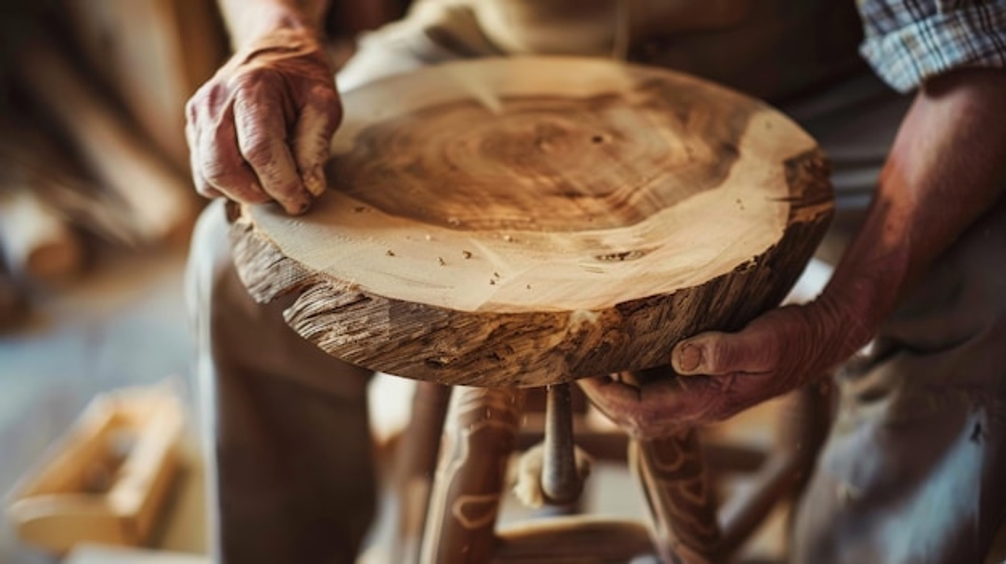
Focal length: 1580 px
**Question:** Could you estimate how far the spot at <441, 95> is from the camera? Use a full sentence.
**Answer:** The distance between the lens and the spot at <441, 95> is 1.158 m.

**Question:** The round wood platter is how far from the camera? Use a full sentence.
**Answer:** The range from the camera to the round wood platter is 0.983 m.

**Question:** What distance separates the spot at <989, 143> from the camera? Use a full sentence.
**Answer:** The camera's distance to the spot at <989, 143> comes out to 1.071 m.

